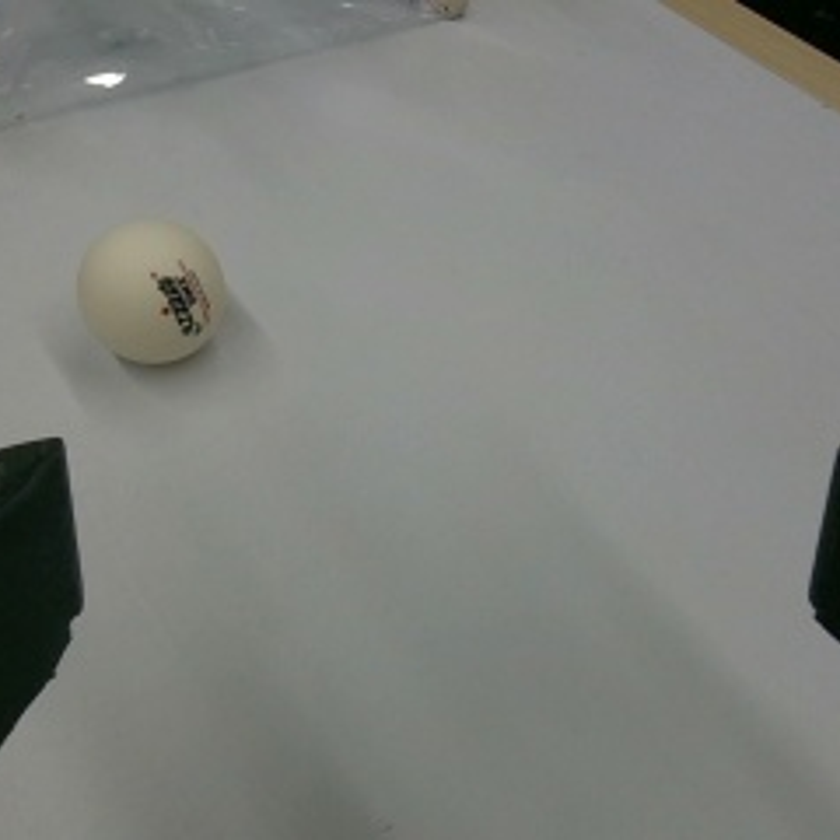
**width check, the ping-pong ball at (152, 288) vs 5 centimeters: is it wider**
No

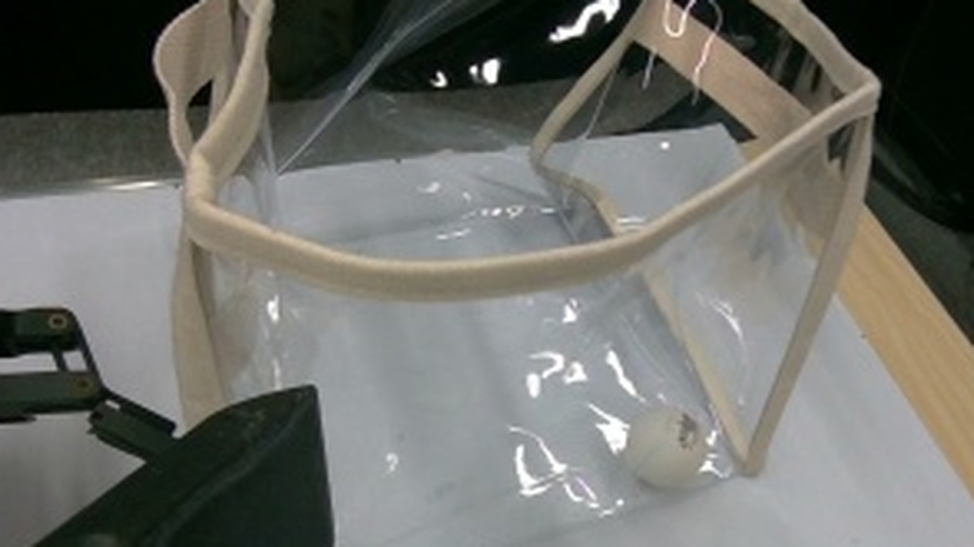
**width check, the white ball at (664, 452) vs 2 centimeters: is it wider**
Yes

